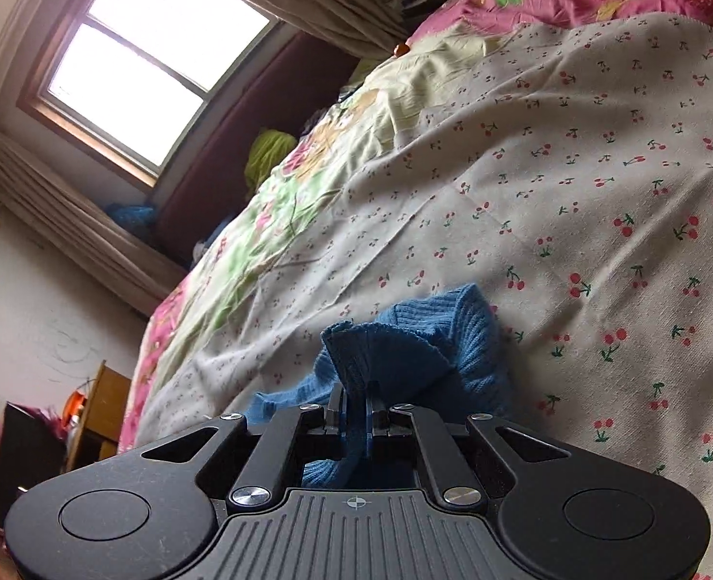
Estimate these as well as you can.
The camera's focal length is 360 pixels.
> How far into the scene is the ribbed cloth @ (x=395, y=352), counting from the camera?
14.3 cm.
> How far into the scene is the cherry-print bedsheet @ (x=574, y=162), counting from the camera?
22.0 cm.
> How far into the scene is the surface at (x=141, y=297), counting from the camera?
211.5 cm.
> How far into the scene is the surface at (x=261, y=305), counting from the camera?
49.8 cm.
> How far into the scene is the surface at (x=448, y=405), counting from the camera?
14.5 cm.
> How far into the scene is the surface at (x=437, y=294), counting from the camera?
25.6 cm.
